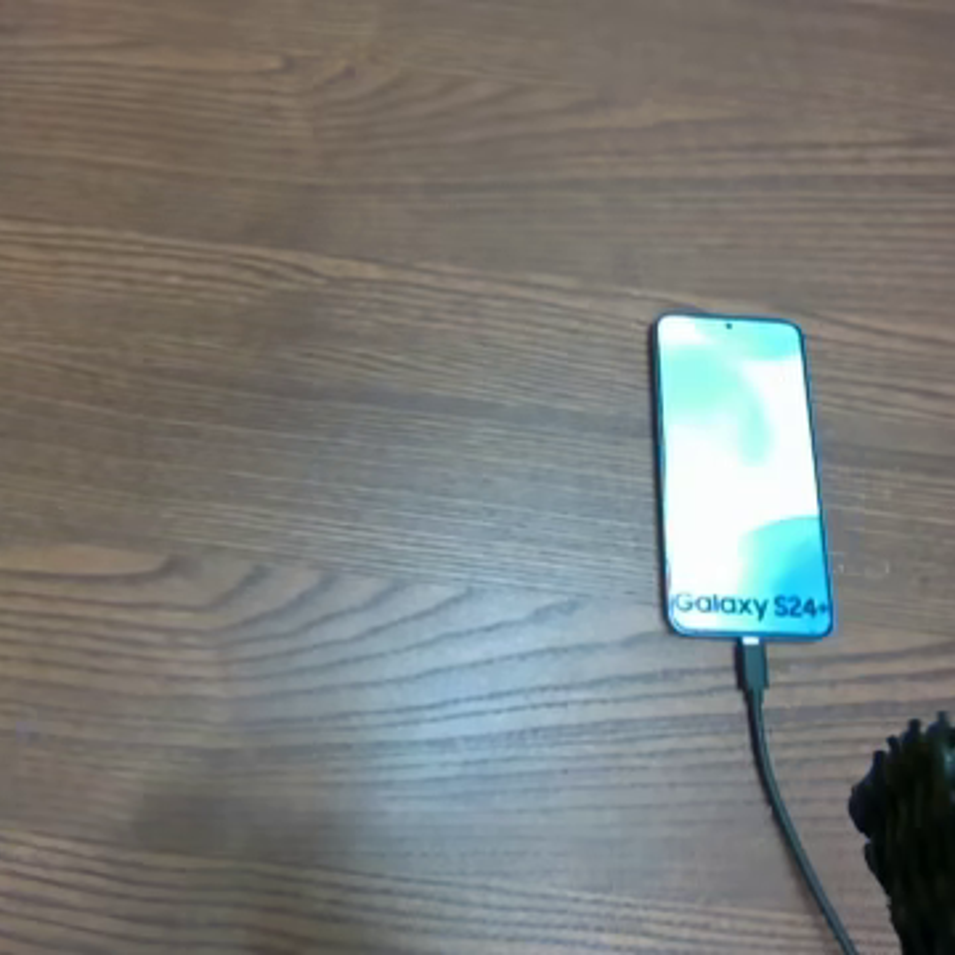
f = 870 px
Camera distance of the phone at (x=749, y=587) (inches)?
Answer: I'd say 15.2 in.
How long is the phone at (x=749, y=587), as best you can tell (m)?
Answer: It's about 0.157 m long.
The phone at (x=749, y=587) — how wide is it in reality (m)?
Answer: roughly 0.075 m
